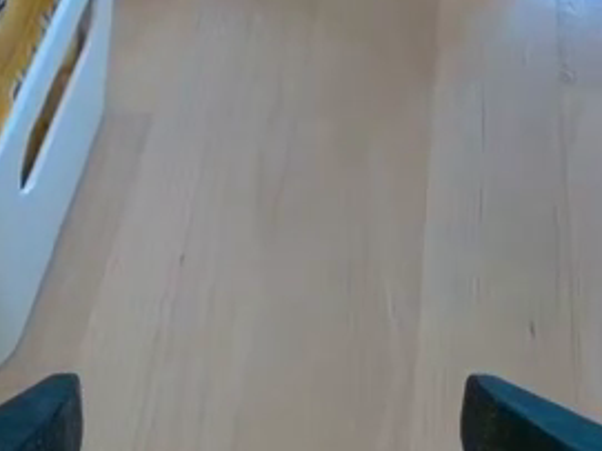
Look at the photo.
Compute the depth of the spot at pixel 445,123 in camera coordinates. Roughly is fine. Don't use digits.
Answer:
Twenty-six centimetres
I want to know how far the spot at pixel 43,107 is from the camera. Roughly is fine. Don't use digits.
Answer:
Fifteen centimetres
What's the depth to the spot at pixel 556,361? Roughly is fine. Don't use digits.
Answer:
Twenty-two centimetres
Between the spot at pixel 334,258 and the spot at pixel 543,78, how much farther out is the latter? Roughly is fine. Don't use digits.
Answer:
Six centimetres
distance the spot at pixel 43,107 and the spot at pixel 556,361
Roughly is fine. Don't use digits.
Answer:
Sixteen centimetres
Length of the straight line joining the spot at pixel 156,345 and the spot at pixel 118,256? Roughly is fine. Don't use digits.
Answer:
Three centimetres
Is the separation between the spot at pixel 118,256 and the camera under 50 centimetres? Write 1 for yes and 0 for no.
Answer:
1
